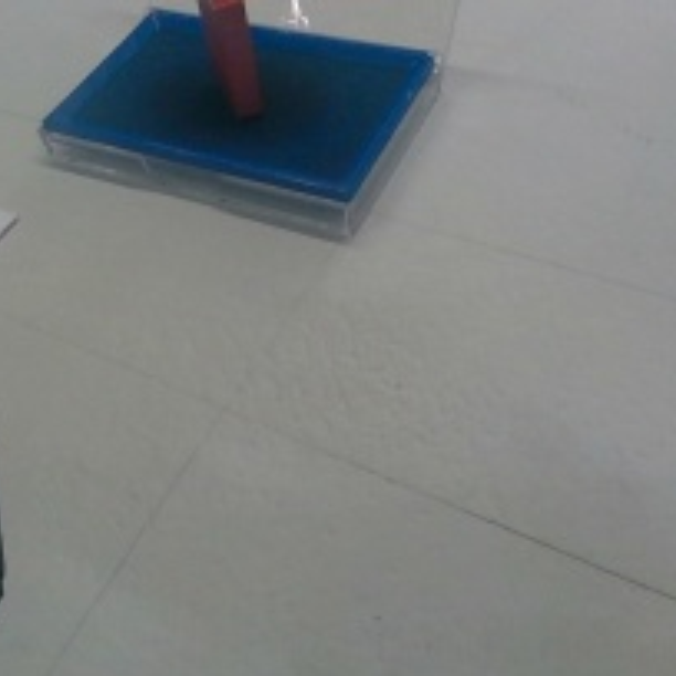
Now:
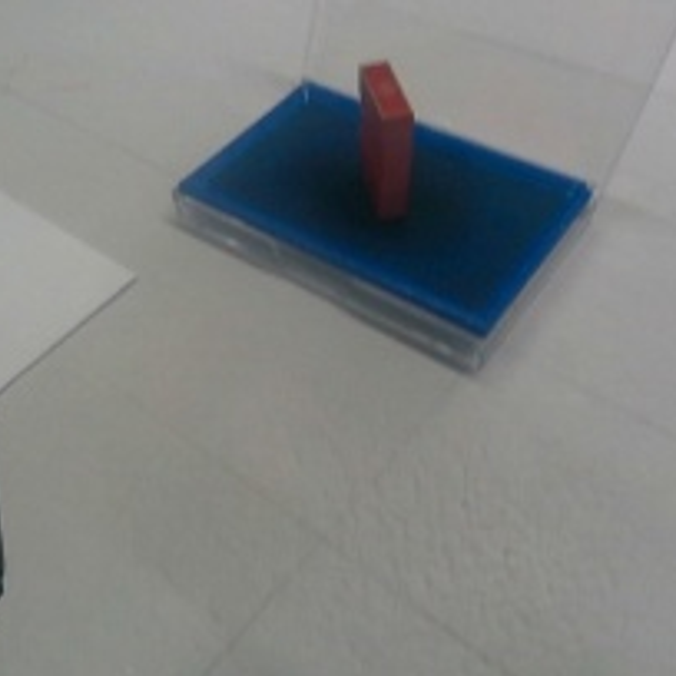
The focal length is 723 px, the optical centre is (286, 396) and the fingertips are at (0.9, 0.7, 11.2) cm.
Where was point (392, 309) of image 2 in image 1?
[263, 196]
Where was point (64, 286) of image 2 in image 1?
out of view
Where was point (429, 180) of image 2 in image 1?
[282, 75]
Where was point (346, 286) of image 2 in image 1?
[217, 185]
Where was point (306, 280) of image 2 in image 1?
[181, 189]
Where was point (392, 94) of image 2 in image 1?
[231, 4]
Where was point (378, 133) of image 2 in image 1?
[223, 42]
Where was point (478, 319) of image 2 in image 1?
[342, 187]
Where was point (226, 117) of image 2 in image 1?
[83, 57]
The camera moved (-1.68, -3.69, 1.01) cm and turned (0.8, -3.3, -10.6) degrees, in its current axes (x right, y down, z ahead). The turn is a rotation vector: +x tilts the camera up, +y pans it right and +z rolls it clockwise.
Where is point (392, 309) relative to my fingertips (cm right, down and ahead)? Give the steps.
Same point in image 1: (263, 196)
Lens distortion: small
Without the rotation = (263, 196) rotated by (-0.8, 3.3, 10.6) degrees = (341, 210)
Shift in y = 210 - 309 = -99 px
Pixels from centre = 210 - 396 = -186 px
Depth = (focal length * move down - pixels from centre * move ahead) / shift = (723 * (-3.69) - (-186) * 1.01) / (-99) = (-2667.87 - (-187.86)) / (-99) = -2480.01 / (-99) = 25.1 cm
Right of the camera = (x - centre x) * depth / focal length = (392 - 286) * 25.1 / 723 = 3.7 cm
Down from the camera = (y - centre y) * depth / focal length = (309 - 396) * 25.1 / 723 = -3.0 cm
From the fingertips = (right, down, depth) - fingertips = (3.7, -3.0, 25.1) - (0.9, 0.7, 11.2) = (2.8, -3.7, 13.9) cm
Between the fingers? no
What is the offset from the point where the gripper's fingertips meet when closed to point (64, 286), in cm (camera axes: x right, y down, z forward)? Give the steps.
Same point in image 1: out of view, so can't triangulate
Estimated depth ~ 27.5 cm
Right of the camera = (x - centre x) * depth / focal length = (64 - 286) * 27.5 / 723 = -8.4 cm
Down from the camera = (y - centre y) * depth / focal length = (286 - 396) * 27.5 / 723 = -4.2 cm
From the fingertips = (right, down, depth) - fingertips = (-8.4, -4.2, 27.5) - (0.9, 0.7, 11.2) = (-9.3, -4.9, 16.3) cm
Between the fingers? no
